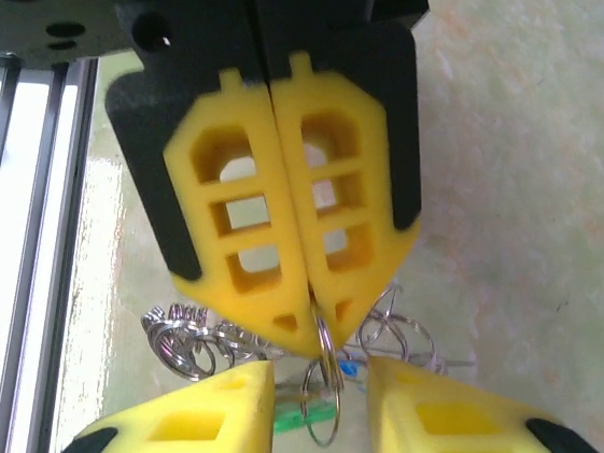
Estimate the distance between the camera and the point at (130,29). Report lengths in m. 0.067
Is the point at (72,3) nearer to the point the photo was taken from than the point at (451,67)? yes
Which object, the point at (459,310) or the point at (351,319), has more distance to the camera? point at (459,310)
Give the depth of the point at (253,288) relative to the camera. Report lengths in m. 0.085
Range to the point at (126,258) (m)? 0.267
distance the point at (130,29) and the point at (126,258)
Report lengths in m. 0.223
